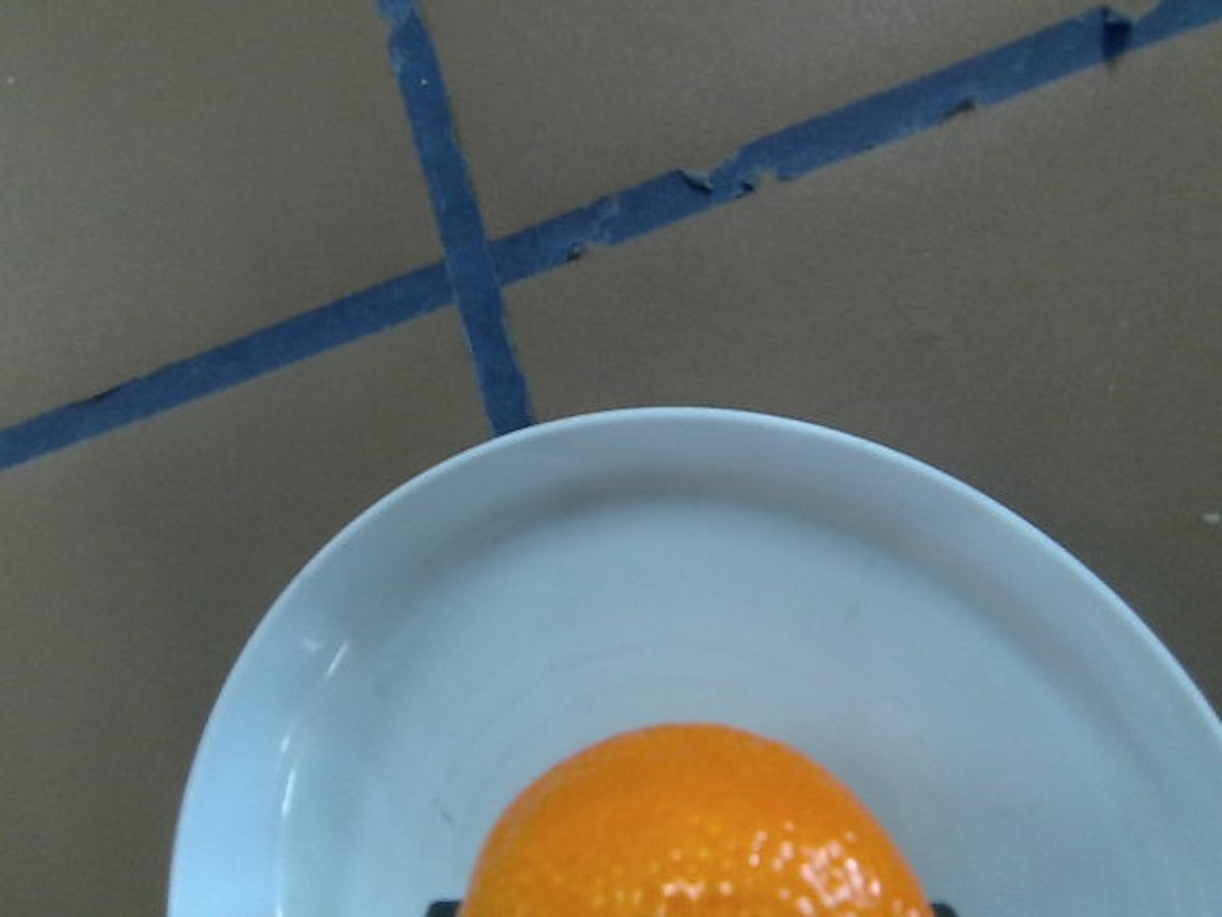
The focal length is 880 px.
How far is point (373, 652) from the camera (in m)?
0.174
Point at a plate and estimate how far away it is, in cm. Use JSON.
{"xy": [631, 554], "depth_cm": 16.5}
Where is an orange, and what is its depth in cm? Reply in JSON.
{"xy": [699, 830], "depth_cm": 12.3}
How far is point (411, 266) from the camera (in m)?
0.187
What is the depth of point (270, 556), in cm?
19.0
